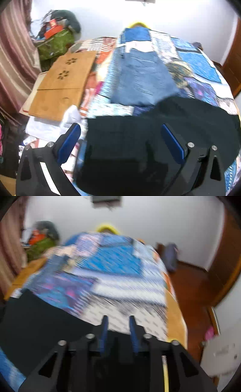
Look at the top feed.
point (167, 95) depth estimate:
28.9 centimeters
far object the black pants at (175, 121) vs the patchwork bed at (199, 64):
the patchwork bed
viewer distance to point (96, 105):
27.8 centimeters
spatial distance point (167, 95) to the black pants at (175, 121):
11.7 centimeters
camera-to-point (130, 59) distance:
43.6 centimeters
